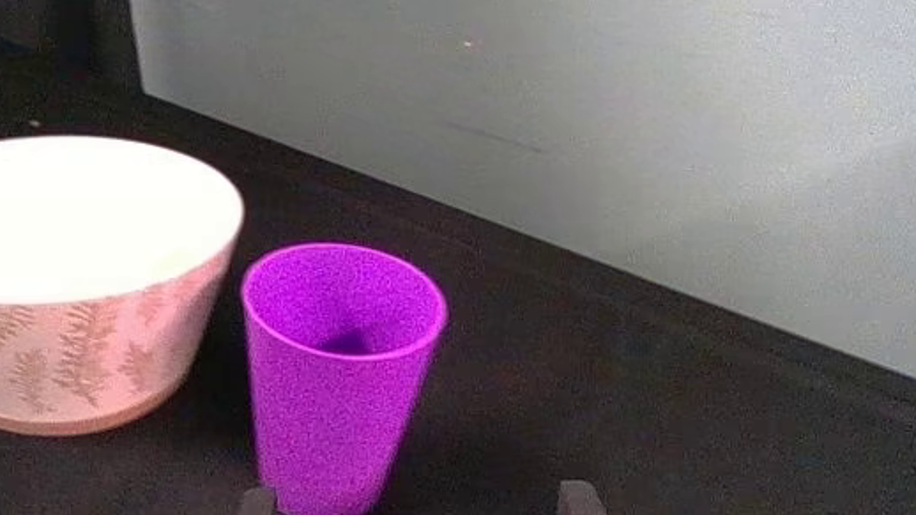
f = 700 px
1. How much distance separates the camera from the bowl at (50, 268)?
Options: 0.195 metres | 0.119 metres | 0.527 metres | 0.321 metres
0.321 metres
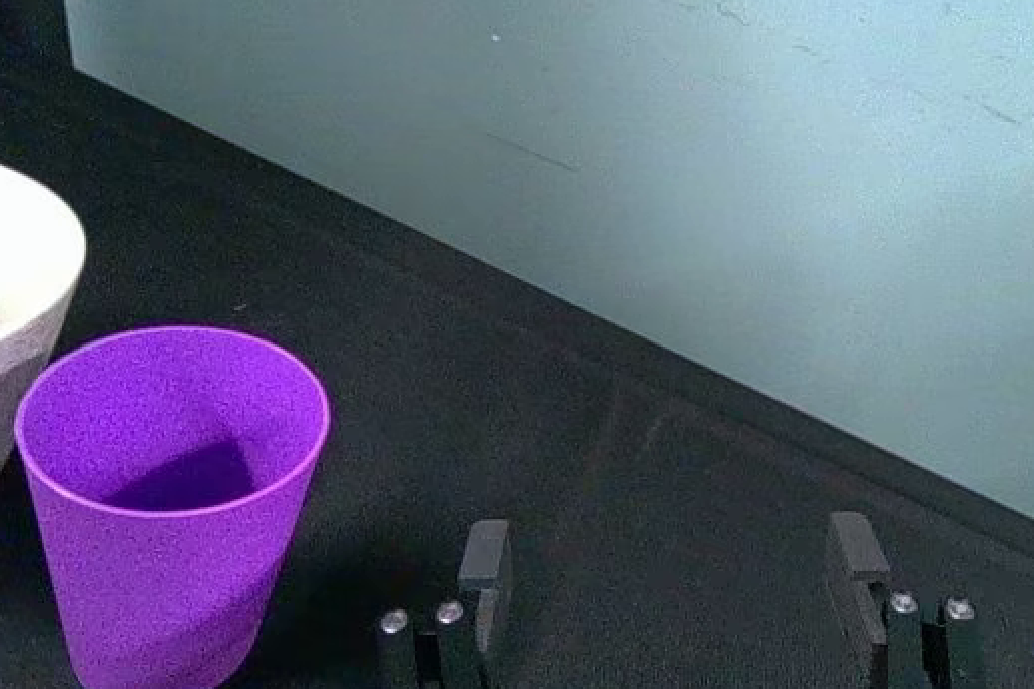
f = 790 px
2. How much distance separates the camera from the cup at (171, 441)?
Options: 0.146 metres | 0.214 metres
0.214 metres
